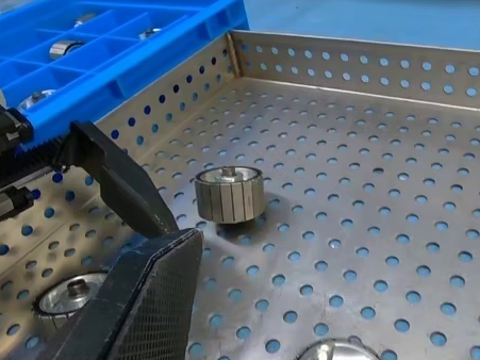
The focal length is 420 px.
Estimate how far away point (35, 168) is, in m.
0.168
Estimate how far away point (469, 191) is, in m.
0.215
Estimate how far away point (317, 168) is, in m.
0.246
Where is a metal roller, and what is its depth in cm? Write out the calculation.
Position in the image: (231, 197)
Edges: (197, 198), (262, 192)
Span in pixels = √((262 − 197)² + (198 − 192)²) = 65 px
True span ≈ 3.3 cm
Distance from the camera = focal length × true span ÷ span in pixels = 420 × 3.3 ÷ 65 = 21.3 cm
